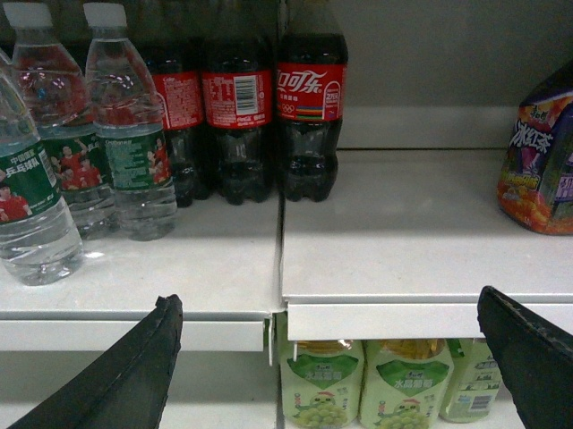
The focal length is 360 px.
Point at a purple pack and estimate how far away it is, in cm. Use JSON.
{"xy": [537, 160], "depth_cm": 36.1}
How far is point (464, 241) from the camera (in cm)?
36.9
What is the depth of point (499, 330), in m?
0.091
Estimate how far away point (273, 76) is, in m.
0.400
